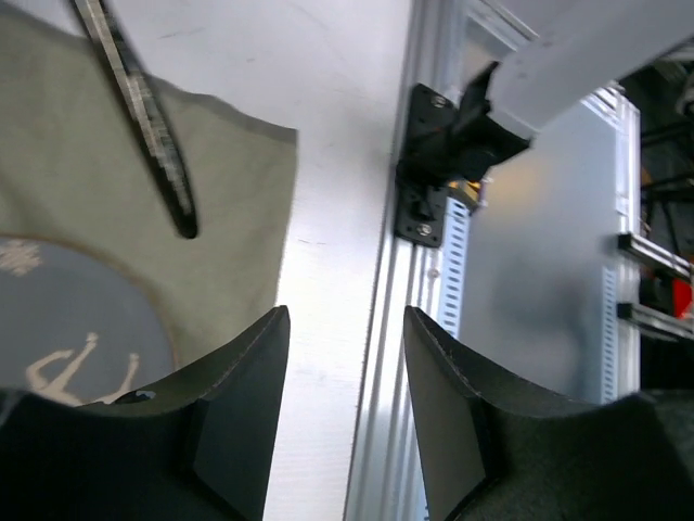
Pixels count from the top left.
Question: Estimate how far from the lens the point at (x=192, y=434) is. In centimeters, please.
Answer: The camera is 6.1 centimeters from the point at (x=192, y=434).

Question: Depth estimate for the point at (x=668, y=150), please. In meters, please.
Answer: 2.597 meters from the camera.

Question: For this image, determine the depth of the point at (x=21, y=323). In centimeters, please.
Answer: Estimated at 28.8 centimeters.

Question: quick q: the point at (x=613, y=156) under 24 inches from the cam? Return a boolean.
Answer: False

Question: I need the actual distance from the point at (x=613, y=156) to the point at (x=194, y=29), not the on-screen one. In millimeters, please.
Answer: It comes to 739 millimeters.

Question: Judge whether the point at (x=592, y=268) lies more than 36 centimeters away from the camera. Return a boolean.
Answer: True

